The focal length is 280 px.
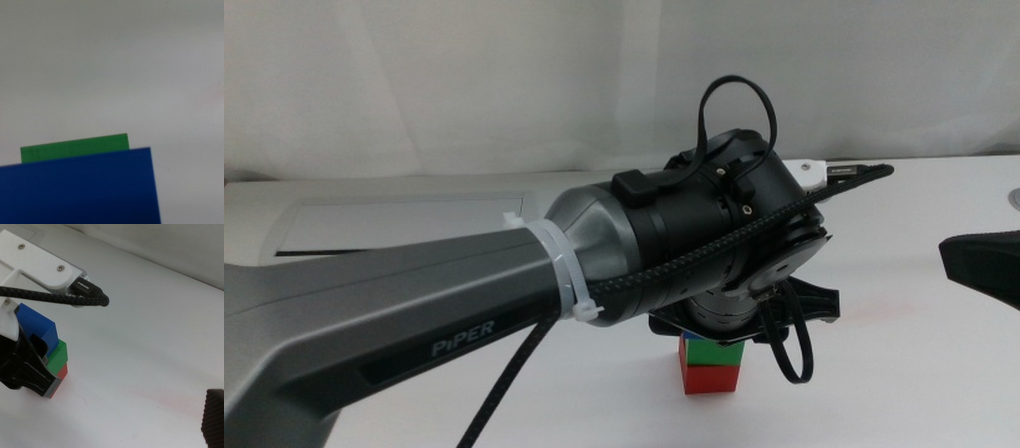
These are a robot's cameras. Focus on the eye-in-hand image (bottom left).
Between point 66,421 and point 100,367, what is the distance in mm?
103

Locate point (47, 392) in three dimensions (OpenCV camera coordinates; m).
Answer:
(-0.070, 0.062, 0.301)

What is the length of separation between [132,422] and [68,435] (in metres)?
0.098

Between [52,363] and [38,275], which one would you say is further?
[52,363]

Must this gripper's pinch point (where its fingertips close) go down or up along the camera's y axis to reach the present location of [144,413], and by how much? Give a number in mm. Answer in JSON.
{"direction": "down", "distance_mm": 87}

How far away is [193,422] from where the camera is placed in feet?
1.443

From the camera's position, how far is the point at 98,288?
20.4cm

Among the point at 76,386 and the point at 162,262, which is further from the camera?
the point at 162,262

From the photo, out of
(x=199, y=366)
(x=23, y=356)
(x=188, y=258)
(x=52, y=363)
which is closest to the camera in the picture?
(x=23, y=356)

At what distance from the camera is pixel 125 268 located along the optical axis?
0.592 meters

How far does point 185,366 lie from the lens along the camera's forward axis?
487mm

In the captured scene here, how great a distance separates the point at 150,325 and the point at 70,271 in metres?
0.337

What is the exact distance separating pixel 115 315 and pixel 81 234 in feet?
0.753

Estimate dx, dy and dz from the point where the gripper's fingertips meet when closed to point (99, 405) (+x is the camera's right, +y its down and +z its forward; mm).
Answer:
(-14, 76, 318)

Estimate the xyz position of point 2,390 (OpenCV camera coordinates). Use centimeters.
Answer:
(-17.3, 8.5, 43.0)

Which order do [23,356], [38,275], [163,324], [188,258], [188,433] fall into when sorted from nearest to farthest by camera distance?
[38,275] < [23,356] < [188,433] < [163,324] < [188,258]

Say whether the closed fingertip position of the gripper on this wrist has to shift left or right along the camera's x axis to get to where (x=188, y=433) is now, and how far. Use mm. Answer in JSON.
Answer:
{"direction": "right", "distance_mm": 116}

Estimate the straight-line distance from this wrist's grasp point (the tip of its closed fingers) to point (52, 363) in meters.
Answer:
0.256

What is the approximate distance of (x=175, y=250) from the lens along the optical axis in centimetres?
57.0

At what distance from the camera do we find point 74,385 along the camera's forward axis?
448mm

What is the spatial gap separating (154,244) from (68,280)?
42.1 cm

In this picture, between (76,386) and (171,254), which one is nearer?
(76,386)

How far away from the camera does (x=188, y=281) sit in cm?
58.6

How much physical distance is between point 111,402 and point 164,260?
327 millimetres

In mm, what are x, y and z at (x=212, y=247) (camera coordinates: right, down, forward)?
(182, -161, 537)

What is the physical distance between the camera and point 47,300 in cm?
17.7

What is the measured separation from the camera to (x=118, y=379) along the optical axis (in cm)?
46.2
